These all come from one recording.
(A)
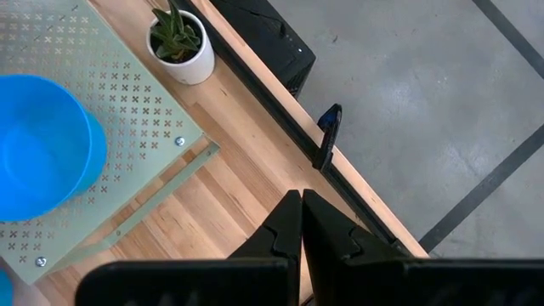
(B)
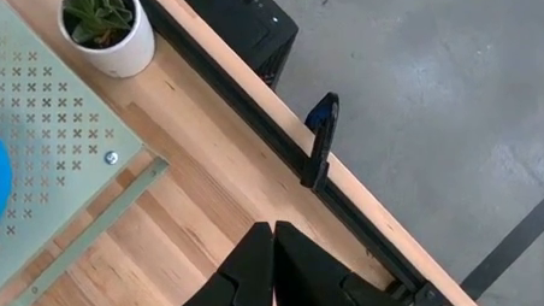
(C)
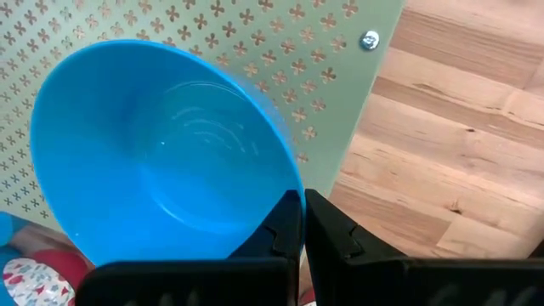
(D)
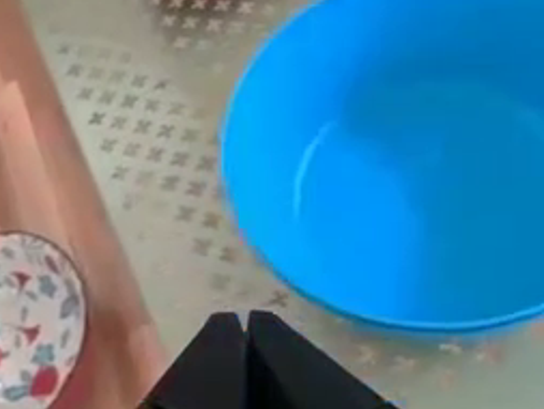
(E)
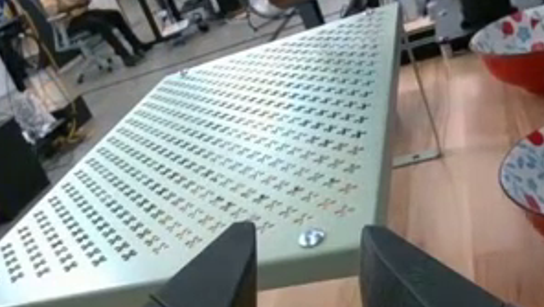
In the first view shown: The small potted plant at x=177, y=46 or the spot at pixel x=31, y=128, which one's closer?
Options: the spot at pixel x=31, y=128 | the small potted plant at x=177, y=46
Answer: the spot at pixel x=31, y=128
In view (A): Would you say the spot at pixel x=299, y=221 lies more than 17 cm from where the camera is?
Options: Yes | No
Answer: No
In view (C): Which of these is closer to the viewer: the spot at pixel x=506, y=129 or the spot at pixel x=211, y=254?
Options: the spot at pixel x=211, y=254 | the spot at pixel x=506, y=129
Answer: the spot at pixel x=211, y=254
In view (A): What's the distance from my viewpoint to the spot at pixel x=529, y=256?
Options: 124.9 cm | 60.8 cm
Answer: 124.9 cm
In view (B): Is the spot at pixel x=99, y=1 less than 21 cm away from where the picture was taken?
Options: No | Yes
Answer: No
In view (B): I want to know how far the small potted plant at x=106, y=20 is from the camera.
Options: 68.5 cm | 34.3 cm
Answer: 34.3 cm
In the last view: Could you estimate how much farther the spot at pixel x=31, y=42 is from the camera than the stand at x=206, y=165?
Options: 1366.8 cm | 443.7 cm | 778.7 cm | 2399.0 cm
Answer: 443.7 cm
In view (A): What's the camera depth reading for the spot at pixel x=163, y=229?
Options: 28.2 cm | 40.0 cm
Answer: 40.0 cm
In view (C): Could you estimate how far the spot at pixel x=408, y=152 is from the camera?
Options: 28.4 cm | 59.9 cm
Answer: 28.4 cm
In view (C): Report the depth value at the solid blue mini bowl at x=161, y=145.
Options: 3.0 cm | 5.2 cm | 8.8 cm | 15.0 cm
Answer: 15.0 cm
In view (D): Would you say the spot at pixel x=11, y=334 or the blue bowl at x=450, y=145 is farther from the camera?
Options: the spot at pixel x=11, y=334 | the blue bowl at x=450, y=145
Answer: the spot at pixel x=11, y=334
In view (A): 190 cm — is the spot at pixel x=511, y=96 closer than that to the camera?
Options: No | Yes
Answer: Yes
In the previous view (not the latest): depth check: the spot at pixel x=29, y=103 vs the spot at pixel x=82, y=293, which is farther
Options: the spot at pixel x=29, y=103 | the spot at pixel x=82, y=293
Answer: the spot at pixel x=29, y=103
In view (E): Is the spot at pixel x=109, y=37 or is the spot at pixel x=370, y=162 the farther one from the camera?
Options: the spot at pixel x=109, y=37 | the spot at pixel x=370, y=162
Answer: the spot at pixel x=109, y=37
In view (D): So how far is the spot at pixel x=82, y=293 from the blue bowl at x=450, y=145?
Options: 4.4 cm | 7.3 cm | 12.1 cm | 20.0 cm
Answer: 20.0 cm
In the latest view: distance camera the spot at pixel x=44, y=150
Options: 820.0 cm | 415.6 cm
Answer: 415.6 cm
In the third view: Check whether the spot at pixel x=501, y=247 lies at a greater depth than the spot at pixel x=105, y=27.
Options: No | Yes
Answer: Yes
